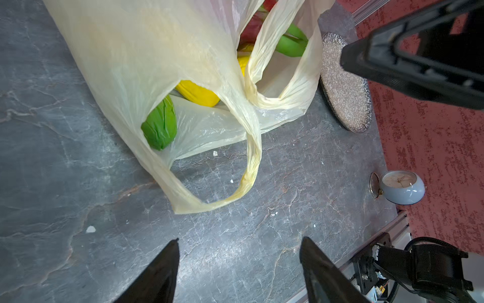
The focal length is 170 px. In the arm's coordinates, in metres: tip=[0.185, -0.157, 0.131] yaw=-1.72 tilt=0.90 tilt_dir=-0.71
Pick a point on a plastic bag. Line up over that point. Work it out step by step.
Plastic bag: at (156, 53)
Going straight down, the gripper lands at: (180, 222)
Gap right in the picture ≈ -0.052 m
Gap up in the picture ≈ 0.121 m
Picture right, in the arm's axes = (cos(yaw), sin(yaw)) = (cos(-1.72), sin(-1.72)) = (-0.149, -0.989)
Picture up, in the arm's axes = (-sin(yaw), cos(yaw)) = (0.989, -0.149)
Move = gap right * picture right + gap up * picture up = -0.052 * (-0.149, -0.989) + 0.121 * (0.989, -0.149) = (0.127, 0.033) m
New position = tip + move = (0.185, -0.157) + (0.127, 0.033) = (0.312, -0.124) m
Distance to move = sqrt(0.127^2 + 0.033^2) = 0.131 m
Lined up to begin with (within 0.02 m)? 0.131 >= 0.02, so no
